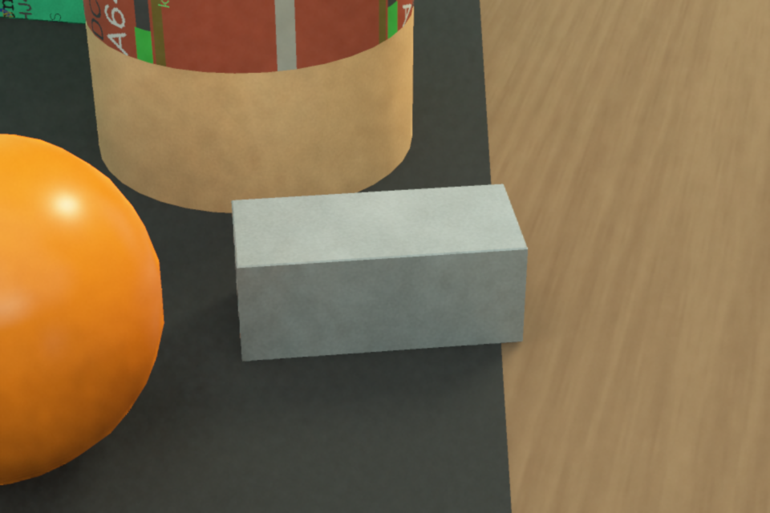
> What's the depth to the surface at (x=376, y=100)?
40.7 cm
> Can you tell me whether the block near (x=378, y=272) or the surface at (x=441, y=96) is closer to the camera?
the block near (x=378, y=272)
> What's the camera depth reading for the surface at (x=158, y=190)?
41.0 cm
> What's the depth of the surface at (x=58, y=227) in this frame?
28.6 cm
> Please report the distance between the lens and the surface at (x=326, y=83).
39.2 cm
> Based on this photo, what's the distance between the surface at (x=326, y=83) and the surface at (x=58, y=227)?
12.2 cm
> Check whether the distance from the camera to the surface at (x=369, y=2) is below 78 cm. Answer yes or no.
yes
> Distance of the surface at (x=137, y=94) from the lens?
39.8 cm
